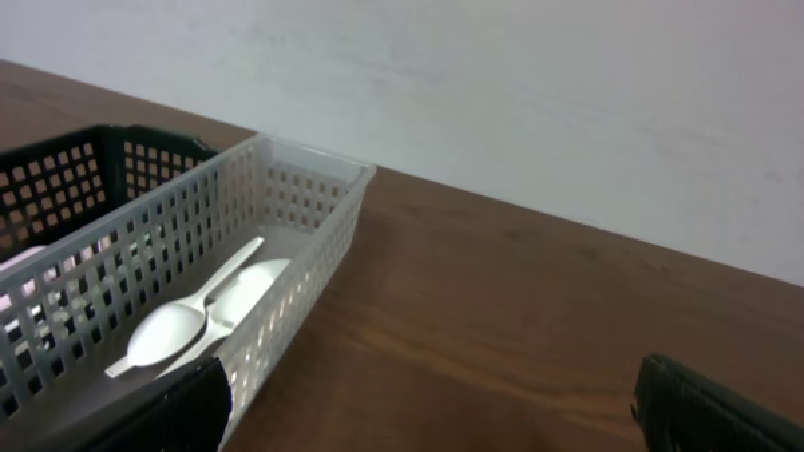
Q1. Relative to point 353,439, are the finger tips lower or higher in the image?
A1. The finger tips are higher in the image.

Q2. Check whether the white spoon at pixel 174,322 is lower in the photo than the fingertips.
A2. No.

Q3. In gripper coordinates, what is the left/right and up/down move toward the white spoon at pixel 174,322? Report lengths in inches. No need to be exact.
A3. It's 7 inches to the left and 4 inches down in the gripper's frame.

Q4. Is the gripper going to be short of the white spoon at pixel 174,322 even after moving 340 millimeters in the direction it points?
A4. No

